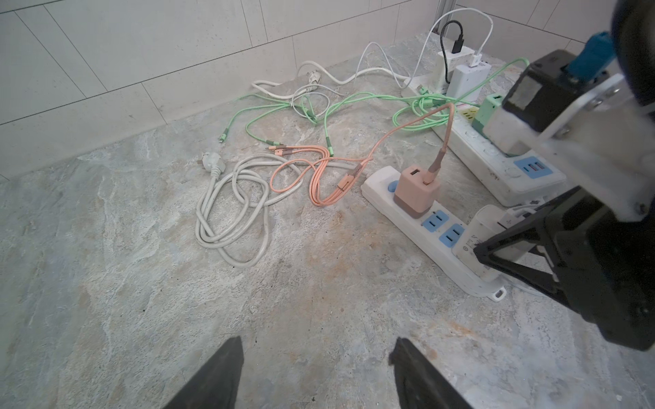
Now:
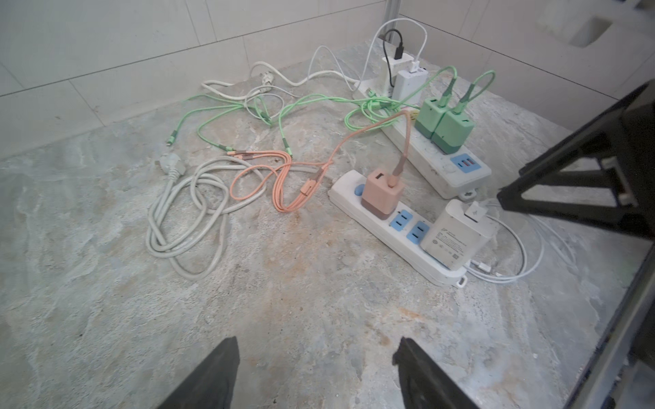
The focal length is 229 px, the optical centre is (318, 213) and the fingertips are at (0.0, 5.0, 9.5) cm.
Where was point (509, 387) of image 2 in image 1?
out of view
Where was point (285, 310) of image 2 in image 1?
[326, 309]
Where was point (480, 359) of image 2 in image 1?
[545, 390]
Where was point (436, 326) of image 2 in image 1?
[491, 346]
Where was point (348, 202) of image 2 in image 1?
[380, 198]
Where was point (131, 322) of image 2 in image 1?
[185, 304]
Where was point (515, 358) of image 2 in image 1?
[592, 396]
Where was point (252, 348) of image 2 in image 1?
[292, 343]
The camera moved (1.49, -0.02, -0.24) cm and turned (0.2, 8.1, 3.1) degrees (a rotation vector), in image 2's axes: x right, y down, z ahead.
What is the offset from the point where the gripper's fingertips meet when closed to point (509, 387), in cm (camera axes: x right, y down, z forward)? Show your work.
Match in image 1: out of view, so can't triangulate
Depth ≈ 21.7 cm
Right of the camera ≈ 18.2 cm
Down from the camera ≈ 15.4 cm
Offset = (right, down, depth) - fingertips = (18.2, 15.4, 21.7) - (0.0, 5.0, 9.5) = (18.2, 10.4, 12.2) cm
Would closing now pinch that exact spot? no
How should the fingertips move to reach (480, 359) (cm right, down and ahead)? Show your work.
Match in image 1: (545, 390)
Lens distortion: small
With the camera's turn undone = (545, 390) rotated by (-0.2, -8.1, -3.1) degrees = (497, 360)
Disparity in x = 497 - 480 = 17 px
Pixels from centre = 497 - 318 = 179 px
Depth = (focal length × move right - pixels from centre × move ahead) / disparity = (229 × 1.49 - 179 × (-0.24)) / 17 = (341.21 - (-42.96)) / 17 = 384.17 / 17 = 22.6 cm
Right of the camera ≈ 16.1 cm
Down from the camera ≈ 13.4 cm
Offset = (right, down, depth) - fingertips = (16.1, 13.4, 22.6) - (0.0, 5.0, 9.5) = (16.1, 8.4, 13.1) cm
Would closing now pinch that exact spot? no
